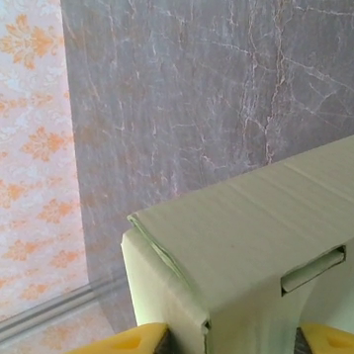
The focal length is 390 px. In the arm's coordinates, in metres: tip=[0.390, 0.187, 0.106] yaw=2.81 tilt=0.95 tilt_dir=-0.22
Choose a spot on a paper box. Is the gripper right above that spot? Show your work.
Paper box: pixel (309, 228)
Going straight down, the gripper lands at: (234, 339)
Offset right in the picture ≈ -0.001 m
Offset up in the picture ≈ 0.023 m
Picture right, in the arm's axes = (cos(yaw), sin(yaw)) = (cos(2.81), sin(2.81)) = (-0.946, 0.326)
Picture up, in the arm's axes = (-sin(yaw), cos(yaw)) = (-0.326, -0.946)
Move = offset right × picture right + offset up × picture up = -0.001 × (-0.946, 0.326) + 0.023 × (-0.326, -0.946) = (-0.007, -0.022) m
New position = tip + move = (0.390, 0.187) + (-0.007, -0.022) = (0.383, 0.165) m
Distance to move = √((-0.007)² + (-0.022)²) = 0.023 m
Lined up (within 0.02 m)? 0.023 ≥ 0.02, so no
